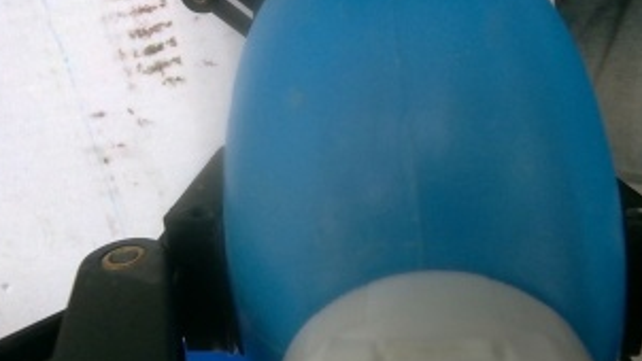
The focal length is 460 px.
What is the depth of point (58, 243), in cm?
33.7
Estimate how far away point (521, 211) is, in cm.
6.5
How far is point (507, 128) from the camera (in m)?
0.067
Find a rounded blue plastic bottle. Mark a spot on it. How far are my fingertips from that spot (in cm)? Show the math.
Where the fingertips would meet: at (390, 184), depth ≈ 11.4 cm
Rounded blue plastic bottle: at (417, 158), depth ≈ 6.6 cm
Forward = object depth - fingertip depth = 6.6 - 11.4 = -4.8 cm
Right of the fingertips ≈ 0.0 cm
Down from the fingertips ≈ -0.7 cm
Distance = sqrt(forward^2 + right^2 + down^2) = sqrt((-4.8)^2 + 0.0^2 + (-0.7)^2) = 4.9 cm
